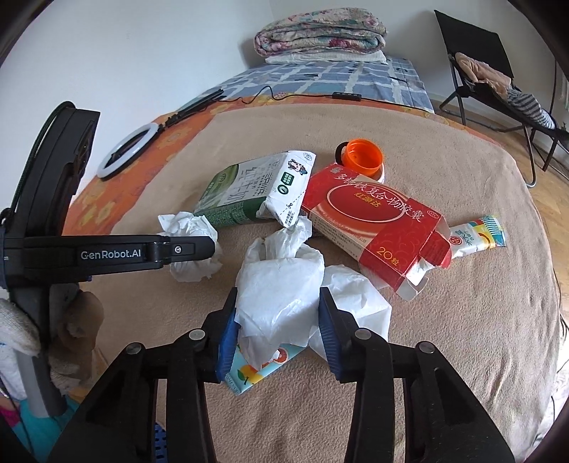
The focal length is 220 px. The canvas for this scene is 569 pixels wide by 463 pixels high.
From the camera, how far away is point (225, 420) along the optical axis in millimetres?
125

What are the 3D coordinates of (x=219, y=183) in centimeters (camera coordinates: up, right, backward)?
(6.0, -6.8, -23.5)

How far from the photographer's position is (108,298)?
0.213 metres

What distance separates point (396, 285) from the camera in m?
0.140

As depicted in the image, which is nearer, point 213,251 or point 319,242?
point 213,251

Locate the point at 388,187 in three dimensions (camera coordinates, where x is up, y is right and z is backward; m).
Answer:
(0.047, 0.104, -0.188)

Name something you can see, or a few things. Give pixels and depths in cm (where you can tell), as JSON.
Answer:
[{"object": "orange cap", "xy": [362, 154], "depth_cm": 23.5}, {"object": "red medicine box", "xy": [373, 221], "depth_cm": 16.8}, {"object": "small printed tissue pack", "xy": [256, 372]}, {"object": "bigger white tissue wad", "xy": [280, 285], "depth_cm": 11.5}, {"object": "ring light", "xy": [124, 150]}, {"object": "small sachet", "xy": [477, 234]}]

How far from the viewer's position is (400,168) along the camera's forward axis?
241mm

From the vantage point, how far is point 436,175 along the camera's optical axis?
225 millimetres

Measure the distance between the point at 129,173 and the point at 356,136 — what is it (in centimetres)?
50.4

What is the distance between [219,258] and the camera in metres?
0.211

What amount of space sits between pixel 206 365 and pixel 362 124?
0.376 m

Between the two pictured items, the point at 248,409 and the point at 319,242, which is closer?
the point at 248,409

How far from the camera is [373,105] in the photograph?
1.261ft

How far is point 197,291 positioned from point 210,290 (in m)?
0.015

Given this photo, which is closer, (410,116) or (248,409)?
(248,409)

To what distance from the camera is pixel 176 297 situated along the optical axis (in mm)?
197

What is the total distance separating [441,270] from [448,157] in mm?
202
